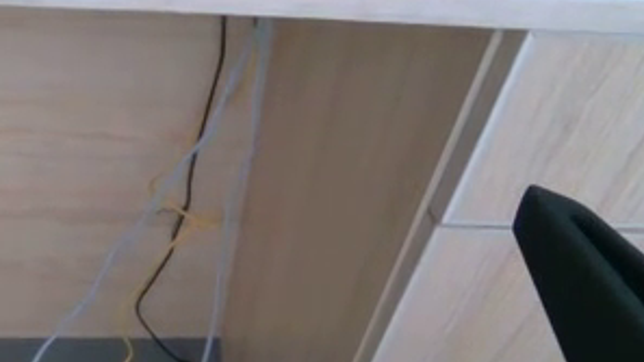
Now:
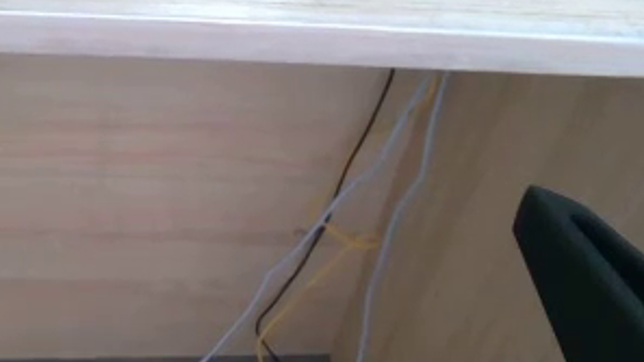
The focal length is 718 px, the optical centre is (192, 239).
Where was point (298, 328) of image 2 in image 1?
[180, 310]
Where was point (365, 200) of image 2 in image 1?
[218, 178]
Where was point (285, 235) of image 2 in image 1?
[147, 214]
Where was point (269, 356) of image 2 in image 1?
[150, 338]
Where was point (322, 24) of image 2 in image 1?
out of view
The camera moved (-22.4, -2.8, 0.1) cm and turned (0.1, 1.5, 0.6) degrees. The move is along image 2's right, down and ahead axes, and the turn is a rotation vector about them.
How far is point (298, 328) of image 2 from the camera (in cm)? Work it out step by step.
Match in image 1: (180, 310)
Lens distortion: small
Corrected for the turn = (180, 310) rotated by (-0.1, -1.5, -0.6) degrees = (162, 312)
Parallax in x = 162 - 298 = -136 px
Pixels from centre = 162 - 192 = -30 px
Depth = (focal length * move right - pixels from centre * move ahead) / parallax = (718 * (-22.4) - (-30) * 0.1) / (-136) = (-16083.2 - (-3)) / (-136) = -16080.2 / (-136) = 118.2 cm
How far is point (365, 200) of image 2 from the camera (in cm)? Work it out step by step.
Match in image 1: (218, 178)
Lens distortion: small
Corrected for the turn = (218, 178) rotated by (-0.1, -1.5, -0.6) degrees = (199, 179)
Parallax in x = 199 - 365 = -166 px
Pixels from centre = 199 - 192 = 7 px
Depth = (focal length * move right - pixels from centre * move ahead) / parallax = (718 * (-22.4) - 7 * 0.1) / (-166) = (-16083.2 - 0.7) / (-166) = -16083.9 / (-166) = 96.9 cm
